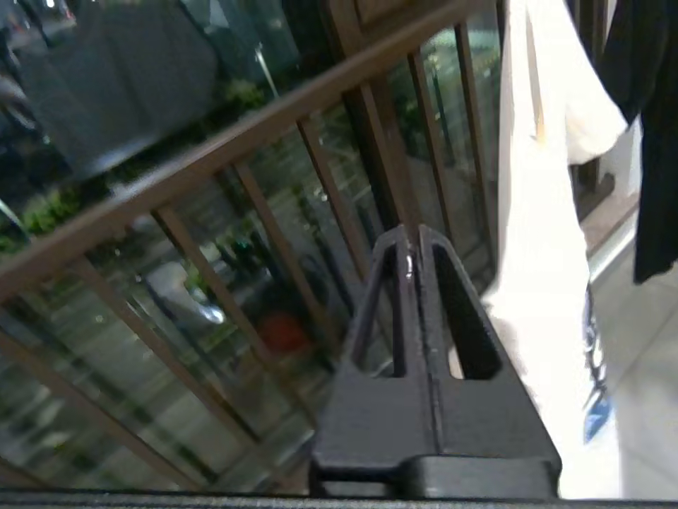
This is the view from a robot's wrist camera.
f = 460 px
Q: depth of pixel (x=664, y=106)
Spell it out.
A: sixty-nine centimetres
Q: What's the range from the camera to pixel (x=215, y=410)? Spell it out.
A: eighty-six centimetres
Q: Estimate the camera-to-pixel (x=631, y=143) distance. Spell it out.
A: one hundred thirty-one centimetres
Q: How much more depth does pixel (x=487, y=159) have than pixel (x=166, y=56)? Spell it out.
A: forty-two centimetres
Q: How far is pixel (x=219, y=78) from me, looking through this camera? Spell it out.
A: sixty-nine centimetres
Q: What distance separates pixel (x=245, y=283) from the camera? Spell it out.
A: eighty-two centimetres
